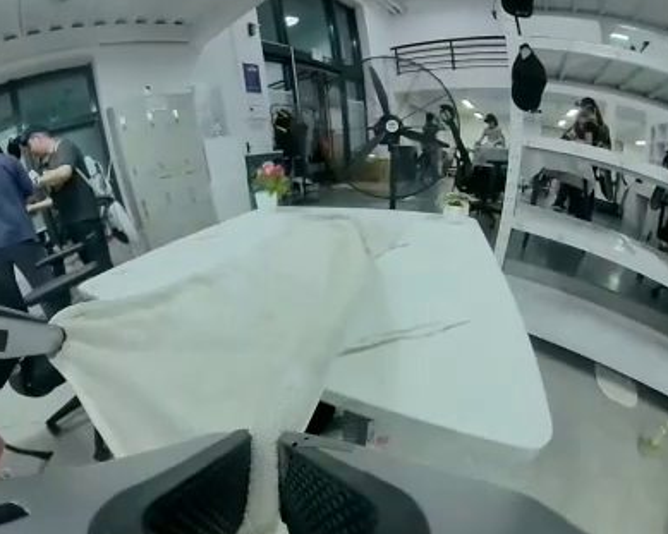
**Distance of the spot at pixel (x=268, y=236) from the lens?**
approximately 56.7 cm

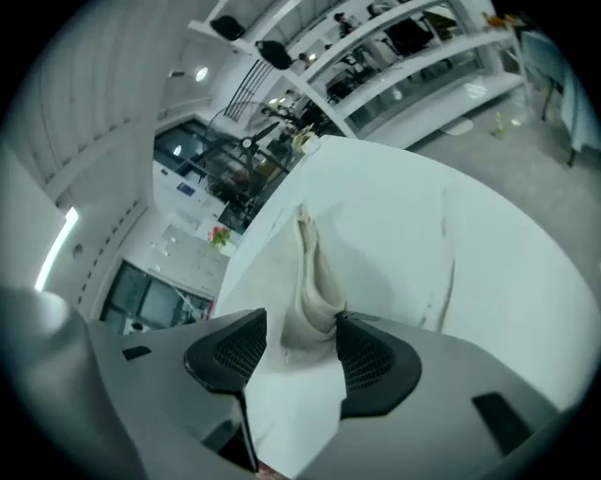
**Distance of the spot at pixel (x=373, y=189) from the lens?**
approximately 14.7 cm

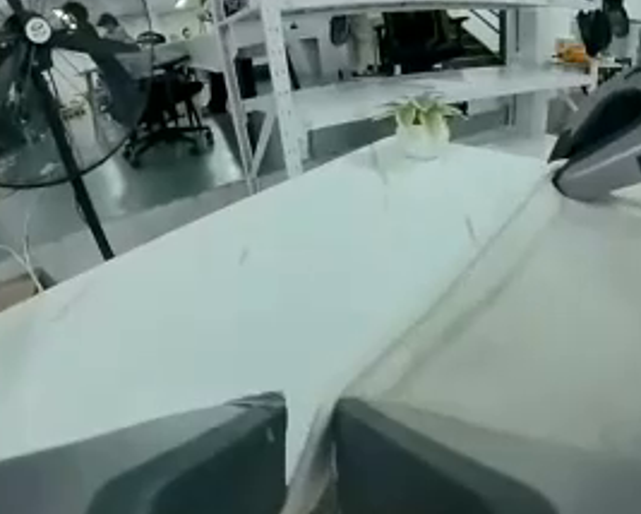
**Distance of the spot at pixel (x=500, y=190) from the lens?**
approximately 32.1 cm

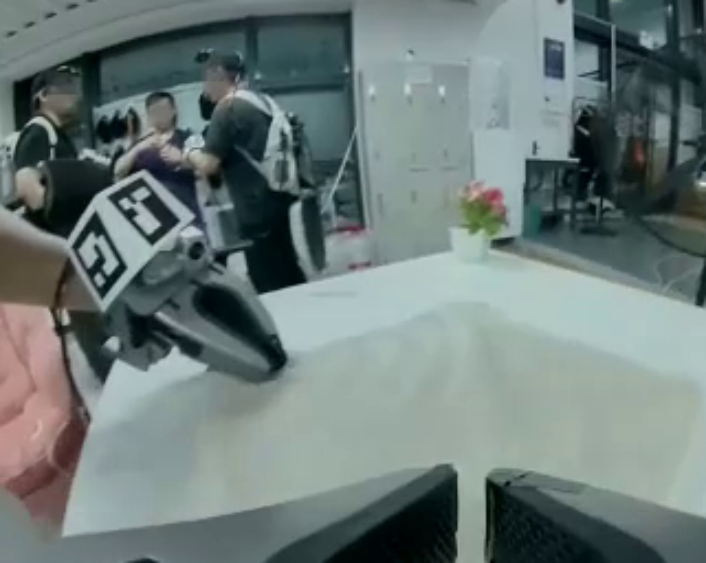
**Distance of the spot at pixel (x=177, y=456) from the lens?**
approximately 25.1 cm

